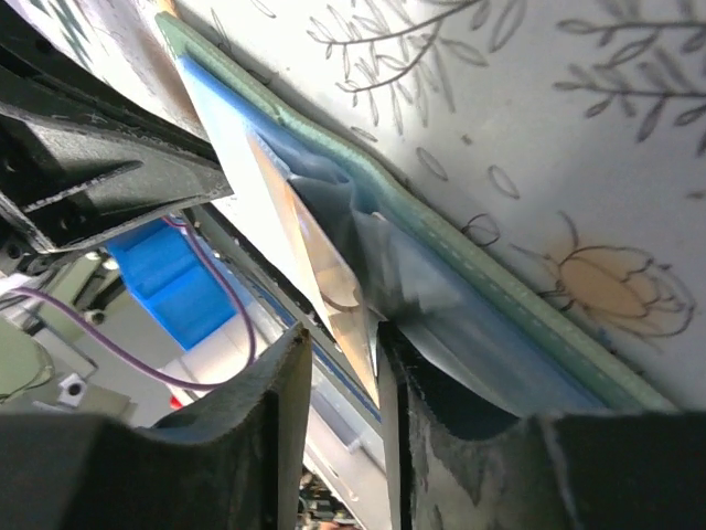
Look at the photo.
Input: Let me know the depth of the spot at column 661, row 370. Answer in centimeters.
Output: 7.0 cm.
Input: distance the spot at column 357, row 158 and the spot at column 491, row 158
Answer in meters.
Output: 0.034 m.
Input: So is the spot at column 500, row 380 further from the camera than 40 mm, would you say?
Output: Yes.
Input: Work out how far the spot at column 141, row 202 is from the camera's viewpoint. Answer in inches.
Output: 7.7 in.
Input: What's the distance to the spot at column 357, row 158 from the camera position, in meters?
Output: 0.098 m.
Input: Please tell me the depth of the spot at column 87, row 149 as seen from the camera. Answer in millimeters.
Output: 176 mm.
